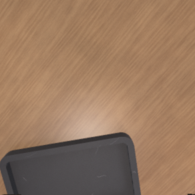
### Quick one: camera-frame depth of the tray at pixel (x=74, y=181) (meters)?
0.180 m

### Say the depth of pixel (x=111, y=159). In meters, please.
0.177 m

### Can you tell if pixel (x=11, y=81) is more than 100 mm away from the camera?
yes

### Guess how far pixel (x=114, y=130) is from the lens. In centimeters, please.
17.6 cm

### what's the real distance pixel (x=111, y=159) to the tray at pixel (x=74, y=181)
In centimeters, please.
3.8 cm

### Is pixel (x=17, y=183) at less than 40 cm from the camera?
yes

